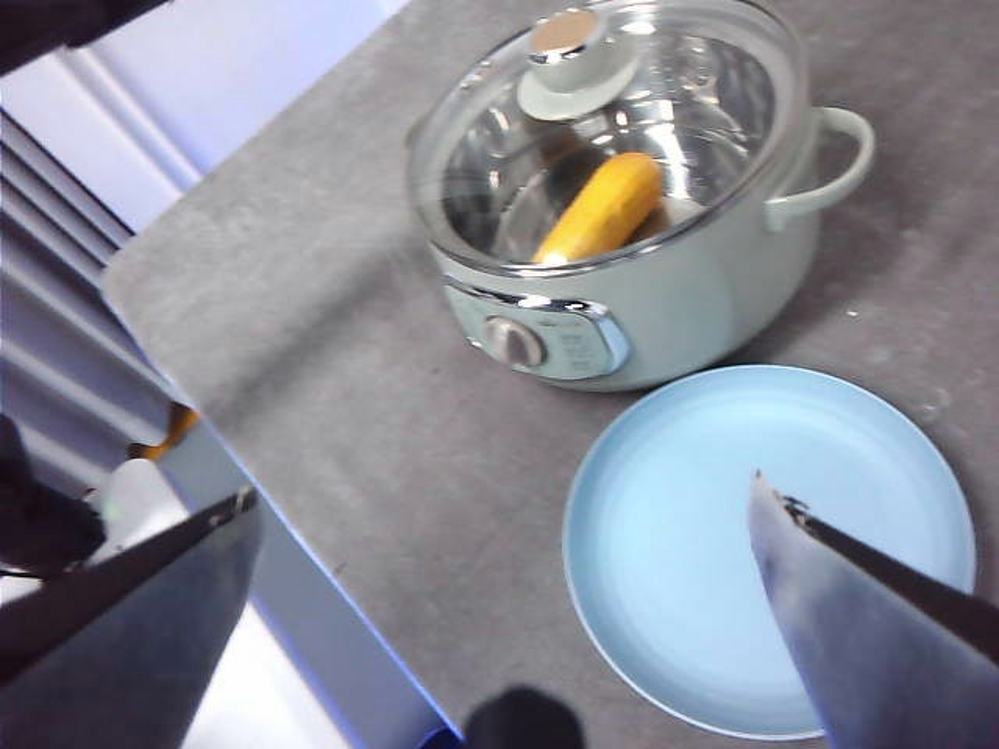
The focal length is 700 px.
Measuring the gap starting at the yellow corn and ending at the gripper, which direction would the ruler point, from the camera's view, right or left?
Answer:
Left.
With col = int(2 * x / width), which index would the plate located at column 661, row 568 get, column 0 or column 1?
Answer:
Column 1.
